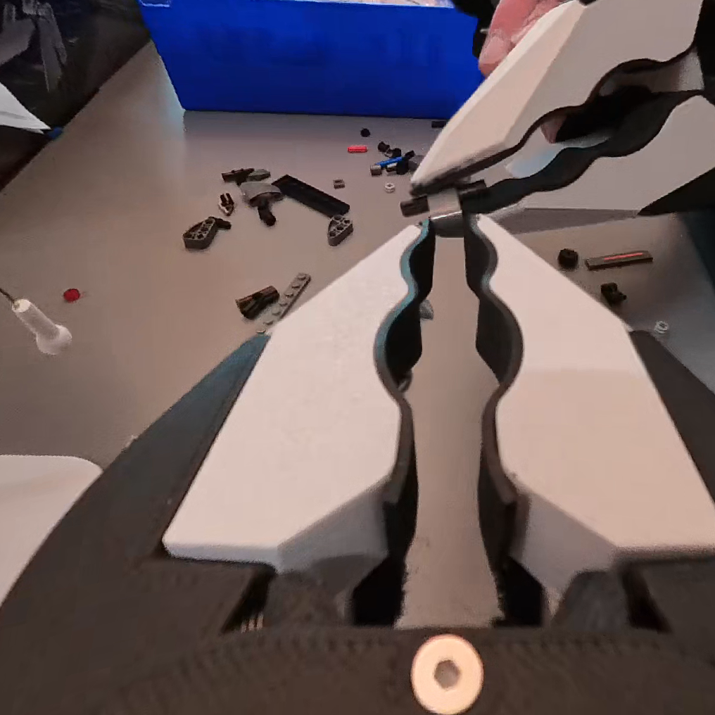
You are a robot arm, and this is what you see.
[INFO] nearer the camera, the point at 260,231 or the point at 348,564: point at 348,564
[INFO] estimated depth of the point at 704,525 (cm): 6
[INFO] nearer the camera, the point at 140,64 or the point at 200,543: point at 200,543
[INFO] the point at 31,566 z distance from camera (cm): 7
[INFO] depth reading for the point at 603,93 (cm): 17
